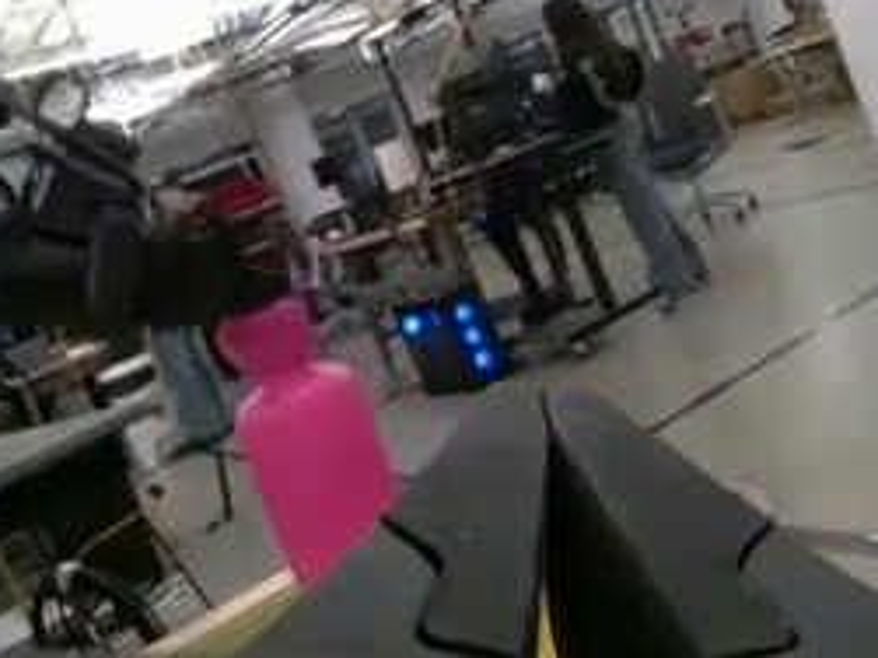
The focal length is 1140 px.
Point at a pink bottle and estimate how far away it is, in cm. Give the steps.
Position in the image: (316, 456)
Opposite edges: (245, 458), (372, 416)
Size in pixels = √((372 - 245)² + (458 - 416)²) = 134 px
Actual size ≈ 7.1 cm
Depth = focal length × actual size / size in pixels = 1140 × 7.1 / 134 = 60.4 cm
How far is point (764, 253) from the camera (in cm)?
565.4
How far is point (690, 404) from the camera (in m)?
3.93
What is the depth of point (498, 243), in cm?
562.3
